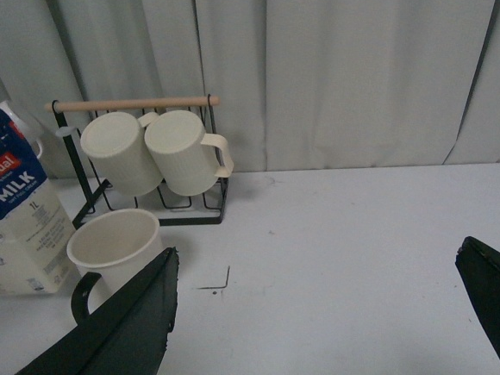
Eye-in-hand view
<question>Which of the white mug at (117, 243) or the cup survives longer if the picture is cropped downward from its top?</question>
<answer>The white mug.</answer>
<question>If the white mug were dragged vertically to the bottom of the photo, would the bottom-right quarter contain it?</question>
<answer>No.</answer>
